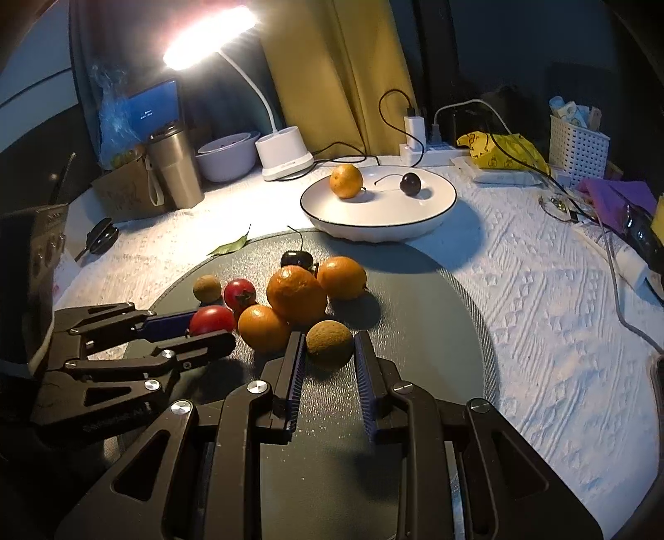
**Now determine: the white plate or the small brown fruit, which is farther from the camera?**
the white plate

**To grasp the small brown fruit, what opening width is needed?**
about 23 mm

